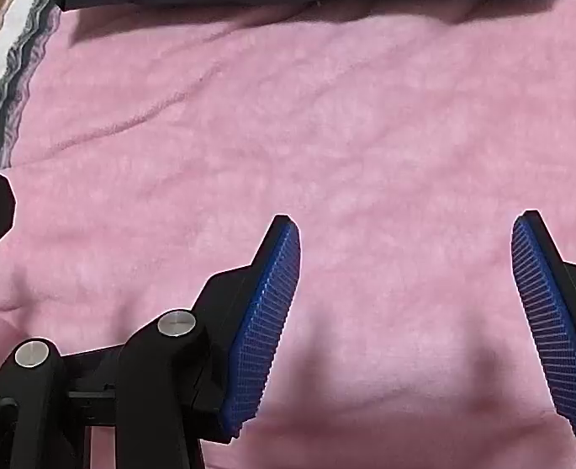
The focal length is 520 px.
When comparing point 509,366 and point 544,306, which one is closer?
point 544,306

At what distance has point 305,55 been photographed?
245 millimetres

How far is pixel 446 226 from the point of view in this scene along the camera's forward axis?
20.3 cm

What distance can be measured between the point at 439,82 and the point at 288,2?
91mm

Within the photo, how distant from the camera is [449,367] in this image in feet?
0.607

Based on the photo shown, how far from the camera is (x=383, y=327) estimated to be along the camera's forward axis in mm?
197

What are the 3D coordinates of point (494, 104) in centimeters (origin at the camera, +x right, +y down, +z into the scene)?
(9.3, -5.7, 21.3)

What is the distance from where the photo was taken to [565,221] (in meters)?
0.190

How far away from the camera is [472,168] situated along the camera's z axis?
0.207 meters

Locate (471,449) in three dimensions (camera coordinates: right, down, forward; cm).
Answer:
(6.2, 8.4, 17.3)

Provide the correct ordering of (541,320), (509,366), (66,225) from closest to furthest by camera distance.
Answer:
1. (541,320)
2. (509,366)
3. (66,225)

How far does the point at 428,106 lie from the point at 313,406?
0.459 feet

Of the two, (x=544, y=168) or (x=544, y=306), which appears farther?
(x=544, y=168)

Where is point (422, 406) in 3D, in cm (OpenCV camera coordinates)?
(4.7, 6.7, 18.3)

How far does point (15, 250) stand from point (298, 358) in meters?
0.169

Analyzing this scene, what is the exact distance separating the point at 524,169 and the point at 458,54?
6.7cm

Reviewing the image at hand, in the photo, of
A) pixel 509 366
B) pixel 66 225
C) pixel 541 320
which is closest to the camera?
pixel 541 320

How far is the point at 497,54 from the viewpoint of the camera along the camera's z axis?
220 mm

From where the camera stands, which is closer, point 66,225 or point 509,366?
point 509,366

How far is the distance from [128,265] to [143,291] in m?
0.016

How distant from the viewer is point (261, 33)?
0.257 metres

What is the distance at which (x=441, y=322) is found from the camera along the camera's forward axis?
0.627 feet

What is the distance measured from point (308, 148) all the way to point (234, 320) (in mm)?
151
